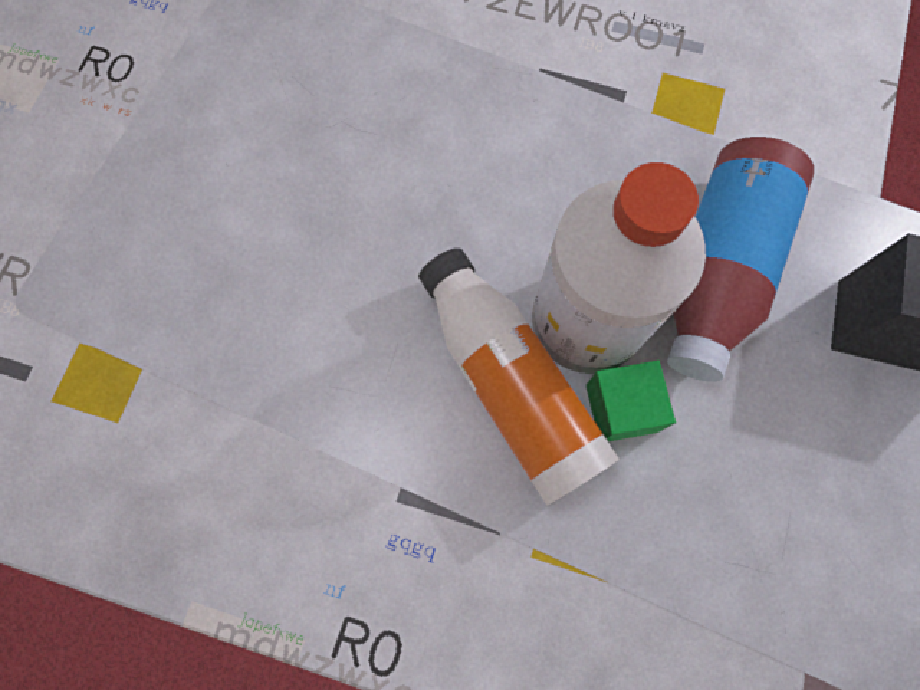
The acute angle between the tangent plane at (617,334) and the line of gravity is 0 deg.
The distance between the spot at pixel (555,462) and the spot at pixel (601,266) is 11 cm.
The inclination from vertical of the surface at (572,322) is 0 deg.
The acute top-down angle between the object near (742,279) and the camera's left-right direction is 67 deg.
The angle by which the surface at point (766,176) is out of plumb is 83 deg.
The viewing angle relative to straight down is 16 deg.
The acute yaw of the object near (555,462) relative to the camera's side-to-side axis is 59 deg.
